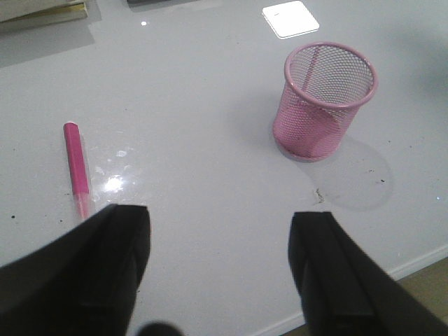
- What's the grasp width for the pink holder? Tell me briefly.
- About 78 mm across.
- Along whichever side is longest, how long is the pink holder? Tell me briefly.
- 124 mm, roughly.
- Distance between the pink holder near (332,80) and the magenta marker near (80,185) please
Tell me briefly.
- ~290 mm
